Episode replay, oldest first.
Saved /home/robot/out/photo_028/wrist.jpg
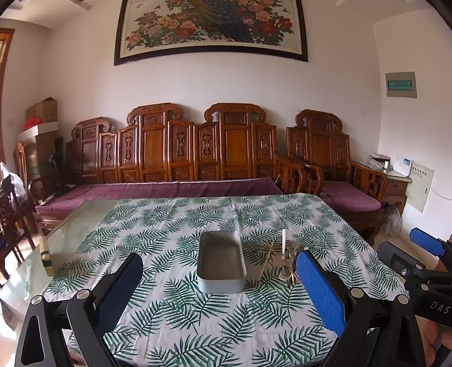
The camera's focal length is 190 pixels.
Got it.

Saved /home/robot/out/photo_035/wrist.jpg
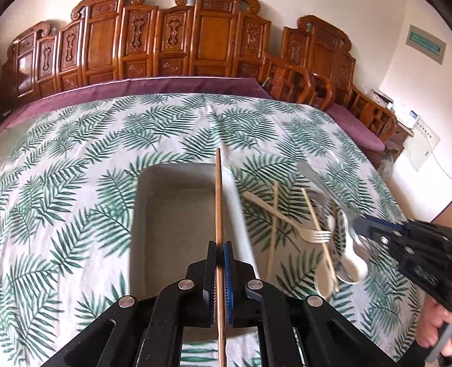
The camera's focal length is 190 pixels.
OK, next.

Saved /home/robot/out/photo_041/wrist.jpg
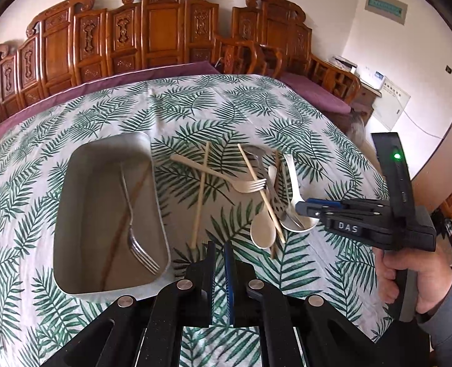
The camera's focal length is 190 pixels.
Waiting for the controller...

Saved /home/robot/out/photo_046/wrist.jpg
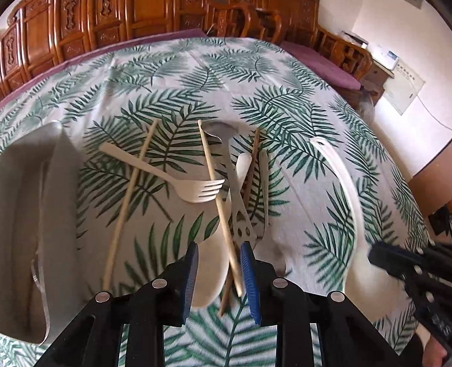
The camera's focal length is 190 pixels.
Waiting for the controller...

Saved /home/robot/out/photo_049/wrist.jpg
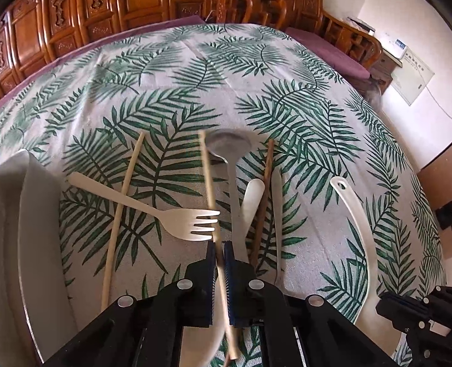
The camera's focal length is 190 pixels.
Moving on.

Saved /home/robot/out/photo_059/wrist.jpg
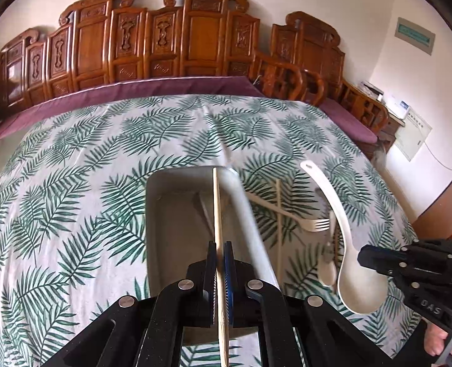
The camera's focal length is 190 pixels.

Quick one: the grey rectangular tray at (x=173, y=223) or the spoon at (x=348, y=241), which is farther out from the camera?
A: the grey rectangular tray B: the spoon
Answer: A: the grey rectangular tray
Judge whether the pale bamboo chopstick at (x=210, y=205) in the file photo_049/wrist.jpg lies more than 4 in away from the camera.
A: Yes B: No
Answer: A: Yes
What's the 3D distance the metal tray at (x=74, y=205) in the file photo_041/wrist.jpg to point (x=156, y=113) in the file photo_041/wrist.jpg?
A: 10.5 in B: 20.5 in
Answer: A: 10.5 in
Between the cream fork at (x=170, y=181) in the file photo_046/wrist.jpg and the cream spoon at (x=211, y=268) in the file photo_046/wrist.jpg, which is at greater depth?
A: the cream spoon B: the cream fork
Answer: B: the cream fork
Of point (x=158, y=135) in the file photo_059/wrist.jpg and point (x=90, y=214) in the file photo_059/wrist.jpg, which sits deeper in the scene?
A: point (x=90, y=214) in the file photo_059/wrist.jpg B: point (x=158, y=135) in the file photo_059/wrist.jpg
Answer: B: point (x=158, y=135) in the file photo_059/wrist.jpg
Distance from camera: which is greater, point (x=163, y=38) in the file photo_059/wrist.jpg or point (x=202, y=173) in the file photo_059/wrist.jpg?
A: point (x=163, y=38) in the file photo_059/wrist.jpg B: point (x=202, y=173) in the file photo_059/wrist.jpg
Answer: A: point (x=163, y=38) in the file photo_059/wrist.jpg
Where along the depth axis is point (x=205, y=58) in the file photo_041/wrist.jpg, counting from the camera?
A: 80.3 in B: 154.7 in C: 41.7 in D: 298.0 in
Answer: C: 41.7 in
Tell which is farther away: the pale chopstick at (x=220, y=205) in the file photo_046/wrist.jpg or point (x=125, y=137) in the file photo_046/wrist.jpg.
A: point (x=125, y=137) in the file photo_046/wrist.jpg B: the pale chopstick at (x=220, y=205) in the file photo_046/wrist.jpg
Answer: A: point (x=125, y=137) in the file photo_046/wrist.jpg
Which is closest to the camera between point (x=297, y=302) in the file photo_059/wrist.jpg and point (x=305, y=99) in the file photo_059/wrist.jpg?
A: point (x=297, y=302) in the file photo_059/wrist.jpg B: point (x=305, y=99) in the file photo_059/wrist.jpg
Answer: A: point (x=297, y=302) in the file photo_059/wrist.jpg
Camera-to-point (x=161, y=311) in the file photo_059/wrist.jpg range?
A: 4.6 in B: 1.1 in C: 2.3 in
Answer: C: 2.3 in
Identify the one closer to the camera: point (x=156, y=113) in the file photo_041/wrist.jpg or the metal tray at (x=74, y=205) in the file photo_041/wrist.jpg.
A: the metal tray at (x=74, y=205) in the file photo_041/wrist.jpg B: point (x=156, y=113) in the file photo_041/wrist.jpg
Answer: A: the metal tray at (x=74, y=205) in the file photo_041/wrist.jpg
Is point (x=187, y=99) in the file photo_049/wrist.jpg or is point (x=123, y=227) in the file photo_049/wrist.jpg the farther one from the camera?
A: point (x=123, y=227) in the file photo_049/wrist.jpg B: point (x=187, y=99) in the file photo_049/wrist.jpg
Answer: B: point (x=187, y=99) in the file photo_049/wrist.jpg
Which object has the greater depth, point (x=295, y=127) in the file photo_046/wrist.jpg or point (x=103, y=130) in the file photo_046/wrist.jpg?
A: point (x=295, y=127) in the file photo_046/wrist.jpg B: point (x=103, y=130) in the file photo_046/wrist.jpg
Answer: A: point (x=295, y=127) in the file photo_046/wrist.jpg
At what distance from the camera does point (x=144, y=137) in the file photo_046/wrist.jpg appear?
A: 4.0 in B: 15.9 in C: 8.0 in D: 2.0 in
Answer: C: 8.0 in
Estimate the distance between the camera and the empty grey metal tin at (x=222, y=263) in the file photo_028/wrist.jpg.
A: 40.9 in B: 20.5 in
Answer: B: 20.5 in
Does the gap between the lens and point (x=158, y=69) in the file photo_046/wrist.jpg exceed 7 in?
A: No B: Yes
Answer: B: Yes
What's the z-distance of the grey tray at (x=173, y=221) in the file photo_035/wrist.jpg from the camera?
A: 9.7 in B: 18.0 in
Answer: A: 9.7 in
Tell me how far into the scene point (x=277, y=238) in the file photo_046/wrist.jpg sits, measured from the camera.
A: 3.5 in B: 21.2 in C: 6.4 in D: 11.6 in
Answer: C: 6.4 in
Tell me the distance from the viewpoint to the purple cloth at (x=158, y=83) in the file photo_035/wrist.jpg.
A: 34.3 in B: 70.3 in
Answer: A: 34.3 in
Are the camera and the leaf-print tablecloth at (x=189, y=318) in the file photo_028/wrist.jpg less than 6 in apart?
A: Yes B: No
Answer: B: No
